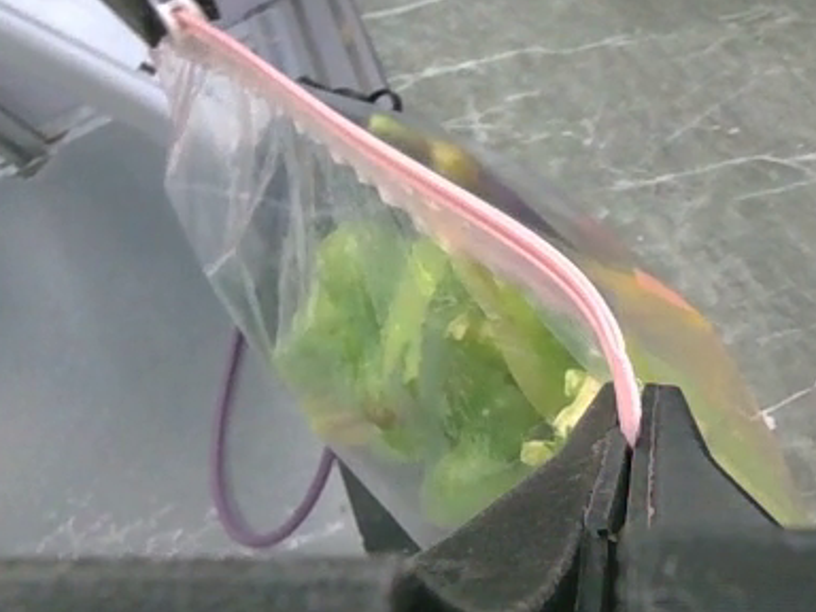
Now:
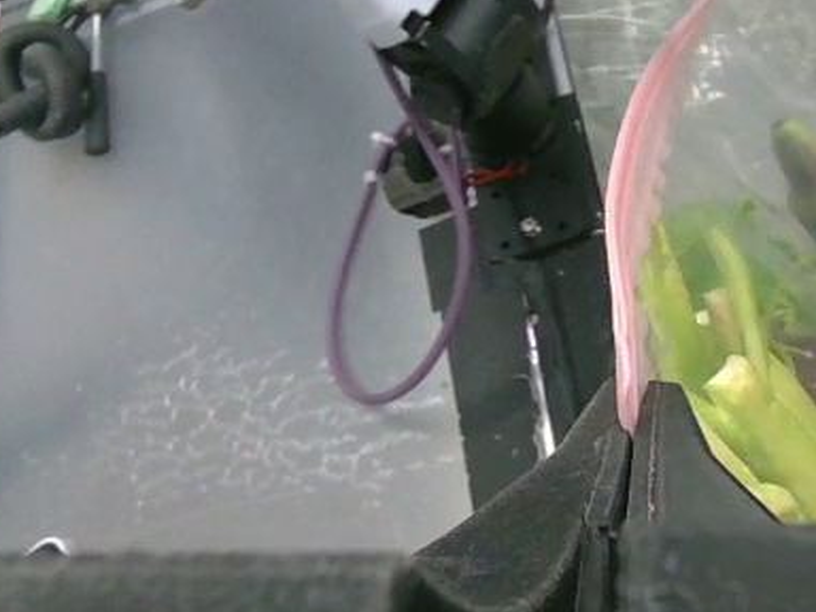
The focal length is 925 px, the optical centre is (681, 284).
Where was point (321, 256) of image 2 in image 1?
[198, 402]
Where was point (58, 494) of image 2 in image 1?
out of view
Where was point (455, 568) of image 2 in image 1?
on the gripper
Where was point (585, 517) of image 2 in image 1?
on the gripper
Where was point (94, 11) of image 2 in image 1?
out of view
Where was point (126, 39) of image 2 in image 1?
out of view
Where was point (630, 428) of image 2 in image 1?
on the gripper
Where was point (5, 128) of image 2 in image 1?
out of view
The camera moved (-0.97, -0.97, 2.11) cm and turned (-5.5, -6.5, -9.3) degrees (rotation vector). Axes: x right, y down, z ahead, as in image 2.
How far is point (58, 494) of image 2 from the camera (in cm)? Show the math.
Match in image 1: out of view, so can't triangulate
Depth: about 61.6 cm
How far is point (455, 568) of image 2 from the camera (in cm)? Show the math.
Match in image 1: it moves with the camera, so can't triangulate
Depth: about 7.5 cm
